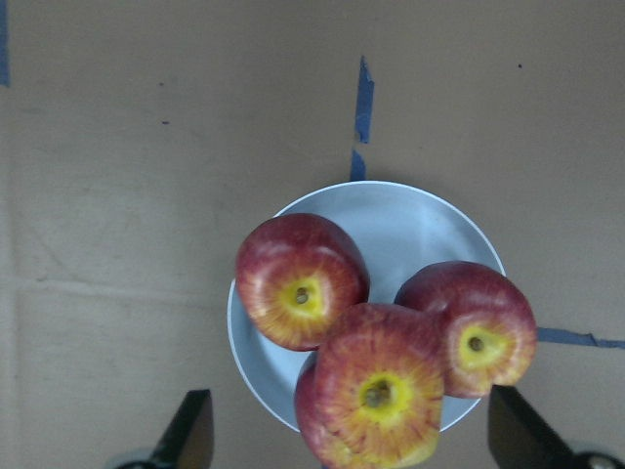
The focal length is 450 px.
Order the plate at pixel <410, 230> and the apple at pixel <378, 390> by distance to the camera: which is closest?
The apple

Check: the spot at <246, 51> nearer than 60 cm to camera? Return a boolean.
True

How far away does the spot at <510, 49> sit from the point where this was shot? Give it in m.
0.279 m

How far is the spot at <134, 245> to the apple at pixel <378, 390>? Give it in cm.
19.7 cm

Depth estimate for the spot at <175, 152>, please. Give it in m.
0.295 m

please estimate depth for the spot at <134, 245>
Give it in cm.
30.7 cm

